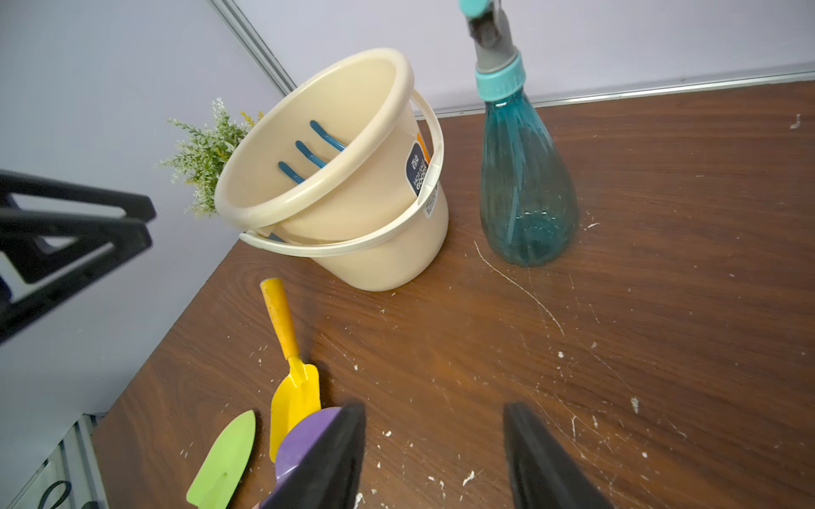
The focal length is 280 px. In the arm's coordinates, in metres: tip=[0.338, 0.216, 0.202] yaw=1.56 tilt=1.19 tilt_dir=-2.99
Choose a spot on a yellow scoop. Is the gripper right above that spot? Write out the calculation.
Yellow scoop: at (295, 401)
Where the gripper would land: (511, 471)
Error right in the image ≈ -0.234 m
Error up in the image ≈ 0.066 m
Image right, in the arm's axes = (cos(yaw), sin(yaw)) = (cos(1.56), sin(1.56)) = (0.011, 1.000)
Image up, in the arm's axes = (-sin(yaw), cos(yaw)) = (-1.000, 0.011)
Move = error right · image right + error up · image up = -0.234 · (0.011, 1.000) + 0.066 · (-1.000, 0.011) = (-0.069, -0.233) m
Goal = tip + move = (0.338, 0.216) + (-0.069, -0.233) = (0.269, -0.017) m
Length of the move = √((-0.069)² + (-0.233)²) = 0.243 m
Lined up (within 0.02 m)? 0.243 ≥ 0.02, so no
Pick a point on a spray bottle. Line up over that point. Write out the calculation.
Spray bottle: at (527, 189)
Where the gripper would land: (511, 471)
Error right in the image ≈ 0.063 m
Error up in the image ≈ 0.174 m
Image right, in the arm's axes = (cos(yaw), sin(yaw)) = (cos(1.56), sin(1.56)) = (0.011, 1.000)
Image up, in the arm's axes = (-sin(yaw), cos(yaw)) = (-1.000, 0.011)
Move = error right · image right + error up · image up = 0.063 · (0.011, 1.000) + 0.174 · (-1.000, 0.011) = (-0.173, 0.065) m
Goal = tip + move = (0.338, 0.216) + (-0.173, 0.065) = (0.165, 0.281) m
Length of the move = √((-0.173)² + 0.065²) = 0.185 m
Lined up before the move (within 0.02 m)? 0.185 ≥ 0.02, so no
